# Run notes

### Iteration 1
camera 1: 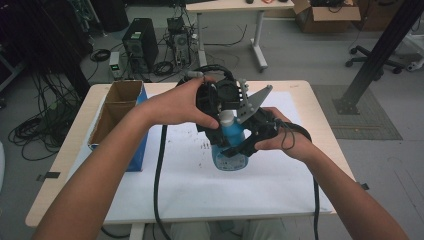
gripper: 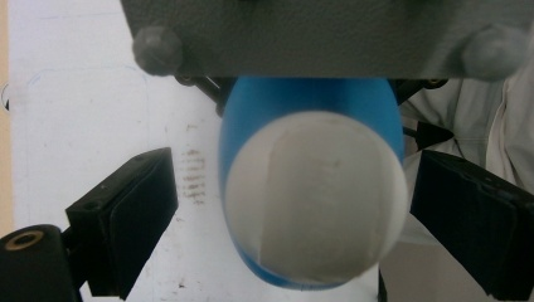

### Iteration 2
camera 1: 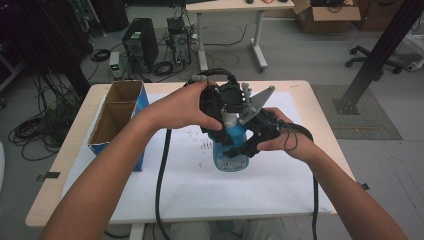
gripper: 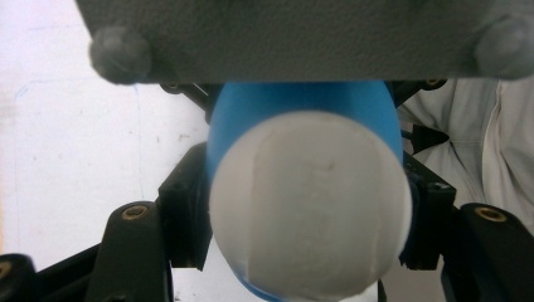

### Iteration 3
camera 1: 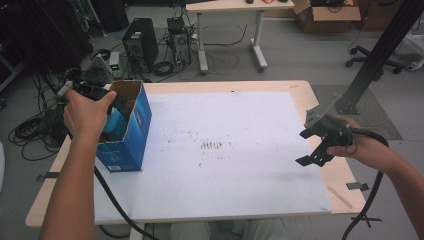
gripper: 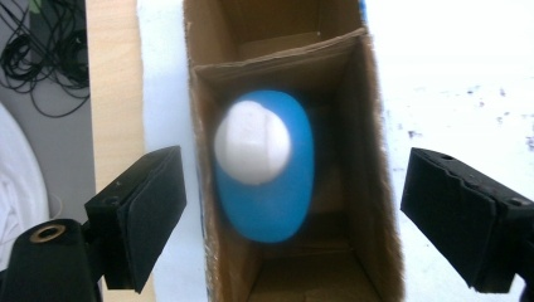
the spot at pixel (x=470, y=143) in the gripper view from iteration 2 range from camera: 17.8 inches
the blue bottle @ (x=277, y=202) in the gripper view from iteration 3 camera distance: 5.3 inches
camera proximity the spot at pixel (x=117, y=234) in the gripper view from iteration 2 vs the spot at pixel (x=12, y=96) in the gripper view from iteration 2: The spot at pixel (x=117, y=234) in the gripper view from iteration 2
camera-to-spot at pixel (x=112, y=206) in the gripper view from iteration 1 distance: 3.0 inches
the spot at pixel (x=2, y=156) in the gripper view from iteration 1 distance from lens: 15.5 inches
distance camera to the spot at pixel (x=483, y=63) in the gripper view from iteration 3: 11.4 inches
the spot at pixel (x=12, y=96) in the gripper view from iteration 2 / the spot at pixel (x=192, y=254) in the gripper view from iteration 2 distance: 17.8 inches
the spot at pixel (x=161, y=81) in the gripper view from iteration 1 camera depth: 14.3 inches
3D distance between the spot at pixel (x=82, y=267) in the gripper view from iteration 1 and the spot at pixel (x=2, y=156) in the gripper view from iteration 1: 18.2 inches
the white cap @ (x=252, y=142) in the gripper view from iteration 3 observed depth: 4.2 inches
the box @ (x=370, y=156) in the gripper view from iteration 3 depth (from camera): 6.0 inches
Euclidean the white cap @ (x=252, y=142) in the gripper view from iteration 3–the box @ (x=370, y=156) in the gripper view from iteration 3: 3.0 inches
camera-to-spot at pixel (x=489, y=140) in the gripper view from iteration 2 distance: 16.3 inches
